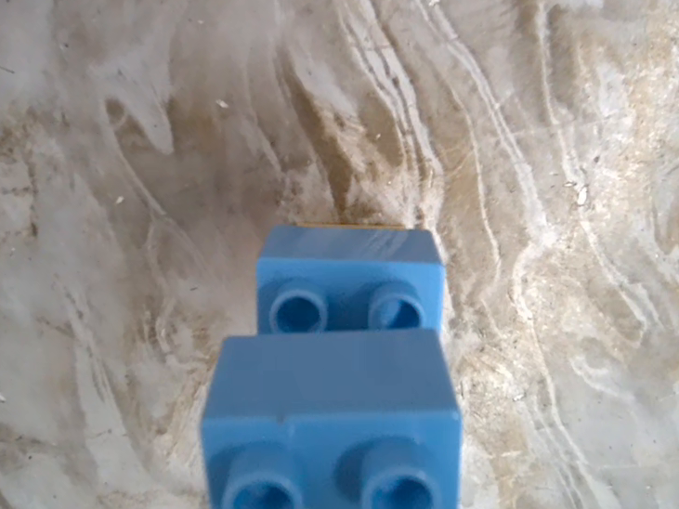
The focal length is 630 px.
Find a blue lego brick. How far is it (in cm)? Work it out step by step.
Location: (343, 278)
Endpoints: (257, 280), (444, 276)
Apparent span = sqrt((444 - 257)^2 + (280 - 276)^2) = 187 px
Actual span: about 3.1 cm
Depth = focal length * actual span / apparent span = 630 * 3.1 / 187 = 10.4 cm
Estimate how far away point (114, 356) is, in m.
0.195
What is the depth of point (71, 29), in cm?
16.8
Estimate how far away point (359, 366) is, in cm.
8.3
